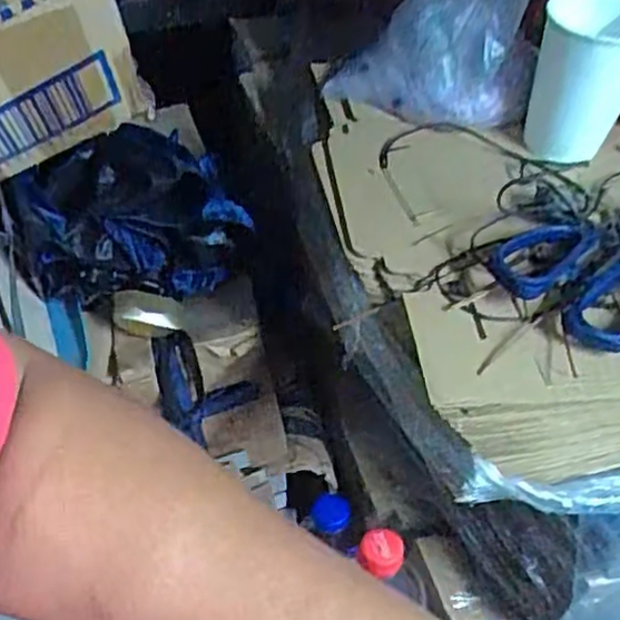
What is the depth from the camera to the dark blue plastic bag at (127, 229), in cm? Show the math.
Edge pixels: (7, 216), (250, 216)
Physical size across the line of sight: about 17.2 cm
Size in the image = 250 - 7 = 243 px
Focal length: about 750 px
Distance from the camera = focal length * physical size / size in the image = 750 * 17.2 / 243 = 53.1 cm
